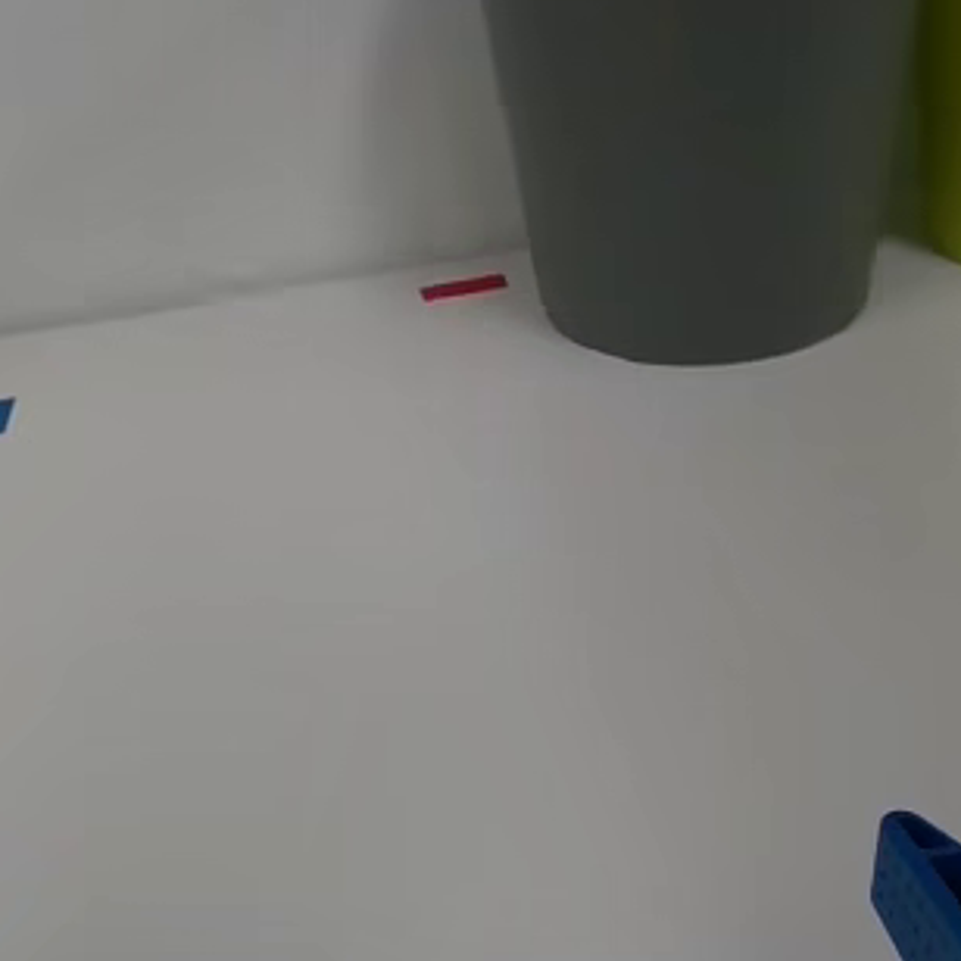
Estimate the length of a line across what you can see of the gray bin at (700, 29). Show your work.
Physical span: about 16.6 cm
Edges: (502, 89), (911, 21)
Apparent span = sqrt((911 - 502)^2 + (89 - 21)^2) = 415 px
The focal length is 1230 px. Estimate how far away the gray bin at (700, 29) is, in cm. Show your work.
Depth = focal length * physical span / apparent span = 1230 * 16.6 / 415 = 49.2 cm
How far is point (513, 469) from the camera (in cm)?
48.6
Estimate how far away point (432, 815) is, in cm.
33.5
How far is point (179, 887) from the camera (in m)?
0.33
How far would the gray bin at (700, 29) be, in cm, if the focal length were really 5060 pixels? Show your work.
Depth = focal length * physical span / apparent span = 5060 * 16.6 / 415 = 202.4 cm
